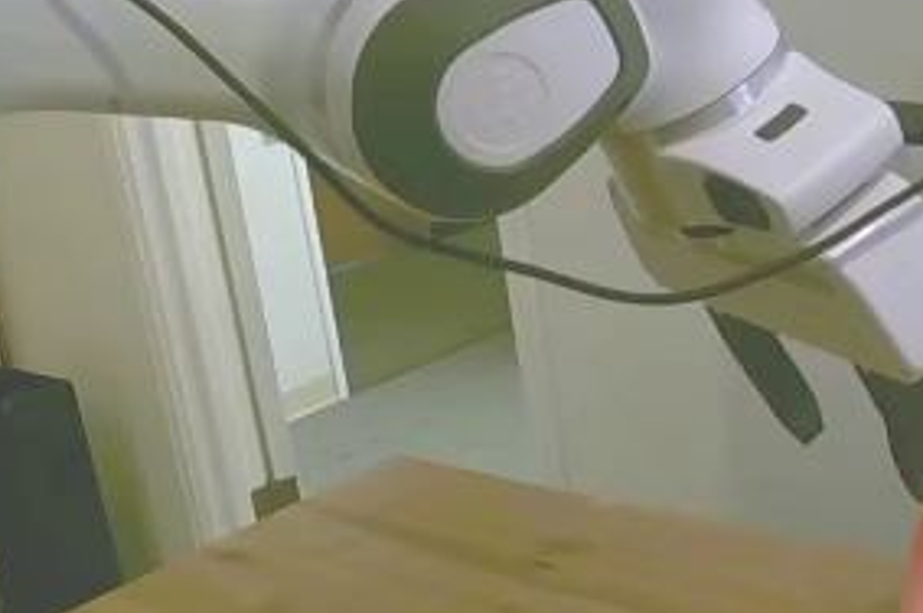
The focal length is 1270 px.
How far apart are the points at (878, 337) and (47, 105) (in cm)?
33.0
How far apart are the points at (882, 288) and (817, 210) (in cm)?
4.0
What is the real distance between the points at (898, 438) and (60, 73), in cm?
37.3
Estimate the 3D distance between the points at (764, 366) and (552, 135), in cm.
22.9
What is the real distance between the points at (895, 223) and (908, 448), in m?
0.131
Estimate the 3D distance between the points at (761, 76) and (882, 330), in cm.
10.8
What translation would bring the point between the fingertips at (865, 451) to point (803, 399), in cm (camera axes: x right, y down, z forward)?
-2.6, -2.4, 2.6
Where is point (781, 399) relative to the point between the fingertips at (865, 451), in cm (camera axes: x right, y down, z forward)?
-3.9, -2.4, 1.9
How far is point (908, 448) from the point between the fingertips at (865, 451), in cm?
6.2
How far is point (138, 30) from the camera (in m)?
0.490
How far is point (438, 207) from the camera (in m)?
0.452
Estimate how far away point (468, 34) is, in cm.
42.1
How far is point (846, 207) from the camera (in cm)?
47.5
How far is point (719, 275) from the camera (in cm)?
57.9
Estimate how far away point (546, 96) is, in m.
0.440
